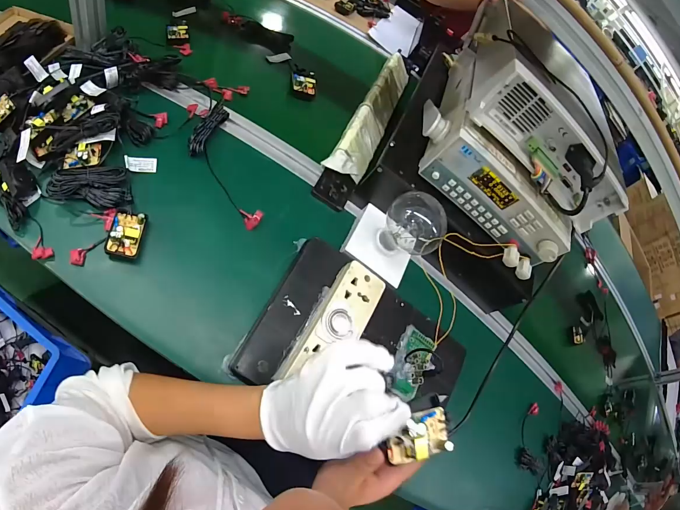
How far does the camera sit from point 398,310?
1.527 ft

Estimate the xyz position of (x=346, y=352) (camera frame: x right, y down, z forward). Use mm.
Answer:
(7, 71, 262)

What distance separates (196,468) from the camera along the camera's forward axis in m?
0.249

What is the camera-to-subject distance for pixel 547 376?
619 millimetres

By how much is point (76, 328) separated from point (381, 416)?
124.2 cm

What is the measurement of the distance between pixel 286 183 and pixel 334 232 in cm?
9.2

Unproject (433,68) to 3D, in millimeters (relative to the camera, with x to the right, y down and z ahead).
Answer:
(195, -345, 599)

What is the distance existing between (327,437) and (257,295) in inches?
8.83

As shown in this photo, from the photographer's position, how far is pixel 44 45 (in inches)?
15.04

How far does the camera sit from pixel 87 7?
0.338m

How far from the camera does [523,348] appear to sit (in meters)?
0.609

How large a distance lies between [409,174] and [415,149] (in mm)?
48

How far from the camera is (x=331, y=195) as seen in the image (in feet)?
1.635

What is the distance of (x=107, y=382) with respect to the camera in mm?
289

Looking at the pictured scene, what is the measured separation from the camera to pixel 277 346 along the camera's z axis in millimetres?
380

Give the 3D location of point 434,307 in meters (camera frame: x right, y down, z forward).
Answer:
(0.135, 0.070, 0.494)
